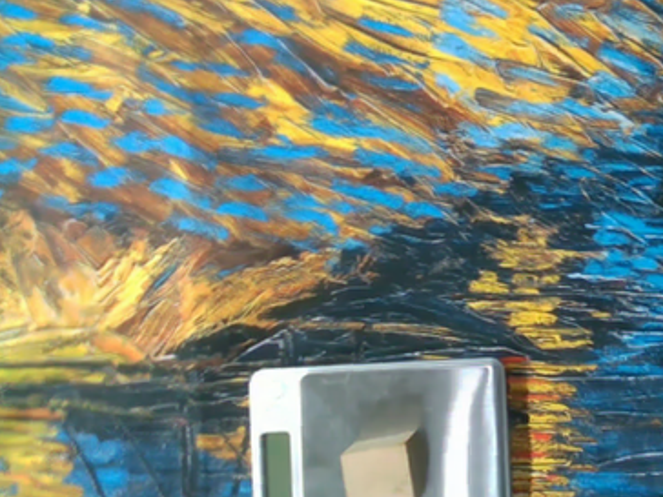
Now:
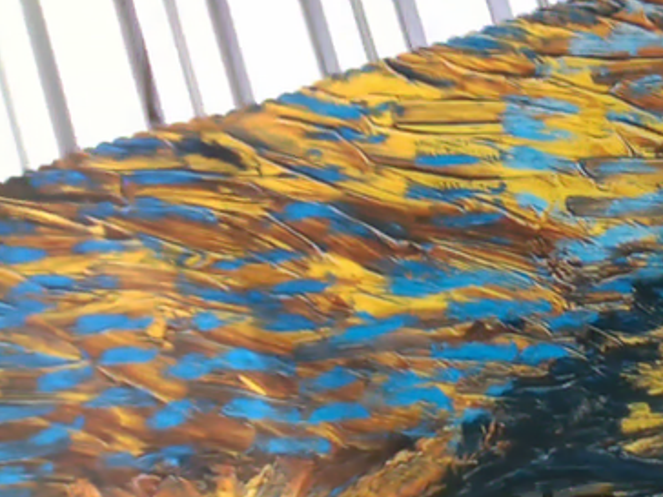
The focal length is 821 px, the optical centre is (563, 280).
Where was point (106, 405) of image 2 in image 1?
[57, 155]
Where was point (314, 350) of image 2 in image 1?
[235, 155]
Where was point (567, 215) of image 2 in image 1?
[473, 103]
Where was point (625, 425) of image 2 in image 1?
[473, 286]
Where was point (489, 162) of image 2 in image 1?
[420, 40]
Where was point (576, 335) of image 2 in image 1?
[454, 203]
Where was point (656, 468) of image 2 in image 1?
[489, 326]
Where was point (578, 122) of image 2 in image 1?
[503, 27]
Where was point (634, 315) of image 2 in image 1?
[505, 200]
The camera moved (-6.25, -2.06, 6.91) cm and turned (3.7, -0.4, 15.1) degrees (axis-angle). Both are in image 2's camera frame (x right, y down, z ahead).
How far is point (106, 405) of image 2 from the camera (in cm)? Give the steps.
Match in image 1: (57, 155)
Lens distortion: small
Without the rotation = (57, 155) rotated by (-3.7, 0.4, -15.1) degrees = (58, 343)
Parallax in y = 343 - 405 = -62 px
Pixels from centre = 343 - 280 = 63 px
Depth = (focal length * move down - pixels from centre * move ahead) / parallax = (821 * (-2.06) - 63 * 6.91) / (-62) = (-1691.26 - 435.33) / (-62) = -2126.59 / (-62) = 34.3 cm
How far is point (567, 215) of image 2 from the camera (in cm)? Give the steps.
Match in image 1: (473, 103)
Lens distortion: small
Without the rotation = (473, 103) rotated by (-3.7, 0.4, -15.1) degrees = (444, 186)
Parallax in x = 444 - 567 = -123 px
Pixels from centre = 444 - 563 = -119 px
Depth = (focal length * move right - pixels from centre * move ahead) / parallax = (821 * (-6.25) - (-119) * 6.91) / (-123) = (-5131.25 - (-822.29)) / (-123) = -4308.96 / (-123) = 35.0 cm
